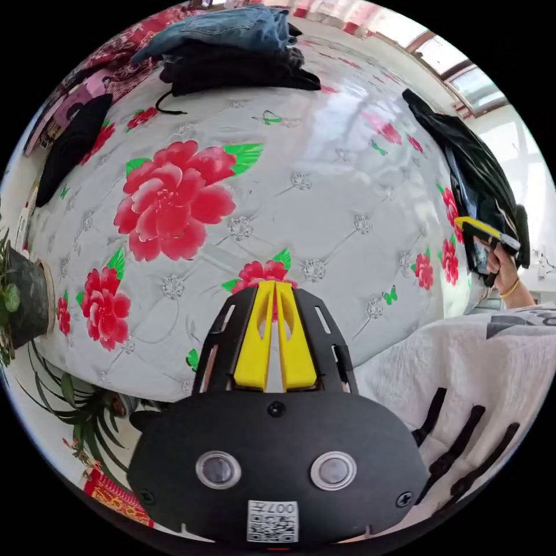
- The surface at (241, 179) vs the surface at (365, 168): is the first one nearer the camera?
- yes
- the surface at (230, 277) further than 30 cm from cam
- no
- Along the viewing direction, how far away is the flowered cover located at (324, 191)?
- 22.2 cm
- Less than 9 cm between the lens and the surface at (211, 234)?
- no
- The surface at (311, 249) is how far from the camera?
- 21.5 cm
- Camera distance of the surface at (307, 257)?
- 21.4 cm
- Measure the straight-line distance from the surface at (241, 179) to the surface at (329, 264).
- 17.6 cm
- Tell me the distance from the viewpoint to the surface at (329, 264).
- 21.8 cm
